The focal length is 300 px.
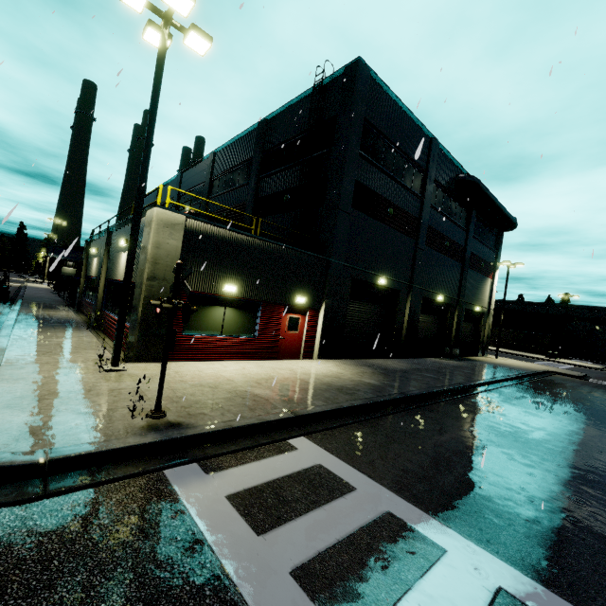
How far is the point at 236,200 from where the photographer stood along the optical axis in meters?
23.0

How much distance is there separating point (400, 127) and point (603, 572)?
65.1ft

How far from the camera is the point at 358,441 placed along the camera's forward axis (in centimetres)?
658

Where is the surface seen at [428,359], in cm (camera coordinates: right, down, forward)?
(899, 404, 2172)

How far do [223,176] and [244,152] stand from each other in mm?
3442

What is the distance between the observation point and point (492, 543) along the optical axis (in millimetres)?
3988

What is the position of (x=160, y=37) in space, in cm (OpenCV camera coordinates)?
(-397, -740, 844)

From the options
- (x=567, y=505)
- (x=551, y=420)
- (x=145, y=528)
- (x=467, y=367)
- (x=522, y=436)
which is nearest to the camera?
(x=145, y=528)

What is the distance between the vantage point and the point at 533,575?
3559 millimetres

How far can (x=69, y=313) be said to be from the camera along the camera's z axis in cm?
1841

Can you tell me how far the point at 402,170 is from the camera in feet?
61.5

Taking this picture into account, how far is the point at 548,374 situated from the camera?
25.0 metres

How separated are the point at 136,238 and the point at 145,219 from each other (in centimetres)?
299

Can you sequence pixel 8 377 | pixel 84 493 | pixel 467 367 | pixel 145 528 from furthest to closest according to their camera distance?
pixel 467 367 > pixel 8 377 > pixel 84 493 > pixel 145 528

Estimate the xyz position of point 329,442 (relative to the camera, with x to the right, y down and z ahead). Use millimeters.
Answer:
(564, 2919, 6332)

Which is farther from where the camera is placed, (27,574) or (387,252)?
(387,252)

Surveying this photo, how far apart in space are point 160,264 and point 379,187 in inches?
502

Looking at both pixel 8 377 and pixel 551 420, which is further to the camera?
pixel 551 420

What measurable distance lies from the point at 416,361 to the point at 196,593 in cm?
1884

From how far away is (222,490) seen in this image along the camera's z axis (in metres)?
4.29

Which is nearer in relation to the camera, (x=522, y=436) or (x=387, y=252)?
(x=522, y=436)

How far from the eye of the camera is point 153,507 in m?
3.77

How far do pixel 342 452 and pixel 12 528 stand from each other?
15.7 feet
